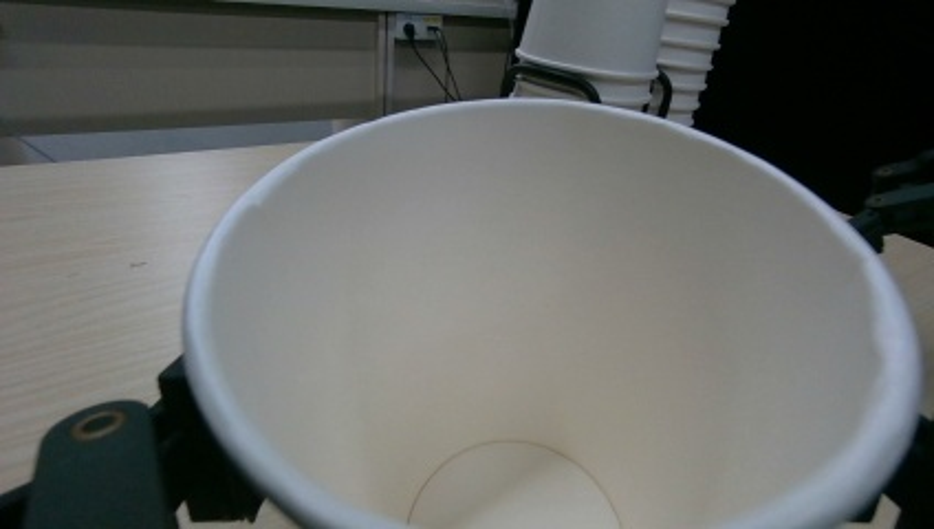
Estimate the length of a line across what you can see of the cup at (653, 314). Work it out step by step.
Actual size ≈ 10.0 cm
Opposite edges: (186, 314), (906, 314)
Size in the image = 906 - 186 = 720 px
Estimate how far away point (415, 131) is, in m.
0.11
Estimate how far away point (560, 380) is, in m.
0.16
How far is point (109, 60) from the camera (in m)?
1.27
